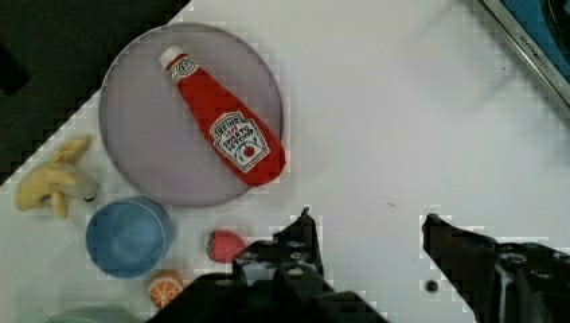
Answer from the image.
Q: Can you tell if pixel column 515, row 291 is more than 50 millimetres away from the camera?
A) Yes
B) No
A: A
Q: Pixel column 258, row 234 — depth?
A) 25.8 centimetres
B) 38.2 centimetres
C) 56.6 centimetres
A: C
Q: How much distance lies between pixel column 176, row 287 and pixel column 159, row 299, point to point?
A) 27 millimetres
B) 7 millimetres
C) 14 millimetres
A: A
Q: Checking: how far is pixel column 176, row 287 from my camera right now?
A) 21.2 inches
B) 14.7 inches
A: A
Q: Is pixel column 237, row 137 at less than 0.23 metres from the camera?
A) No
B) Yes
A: A
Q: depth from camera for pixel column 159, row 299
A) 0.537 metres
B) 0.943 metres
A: A
